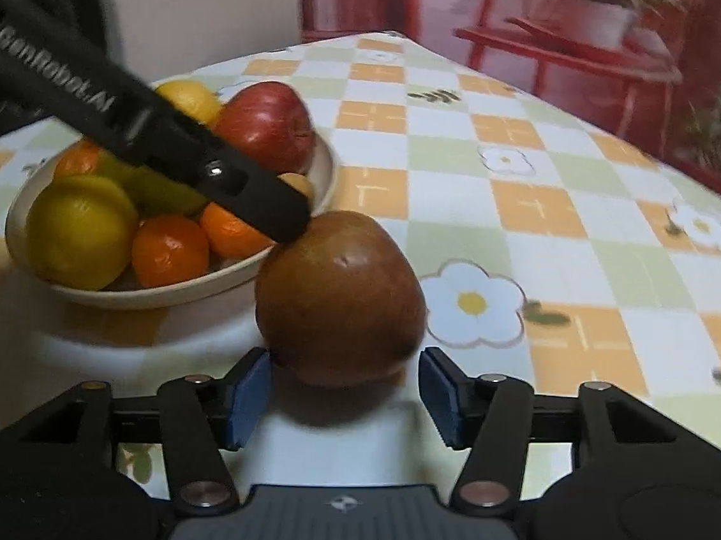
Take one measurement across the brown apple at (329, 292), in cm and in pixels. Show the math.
Physical span ~ 4.9 cm
Edge pixels: (298, 238), (382, 380)
Span in the image = sqrt((382 - 298)**2 + (380 - 238)**2) = 165 px
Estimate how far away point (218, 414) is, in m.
0.091
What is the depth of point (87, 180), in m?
0.187
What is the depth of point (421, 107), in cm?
38.6
